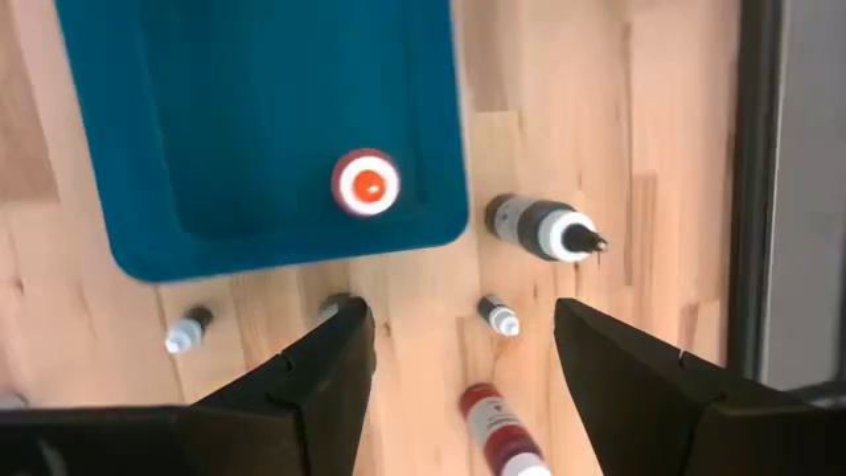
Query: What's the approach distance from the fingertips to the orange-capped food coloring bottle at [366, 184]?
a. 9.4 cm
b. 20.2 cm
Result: a
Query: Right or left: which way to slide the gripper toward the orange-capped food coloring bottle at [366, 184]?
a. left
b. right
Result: a
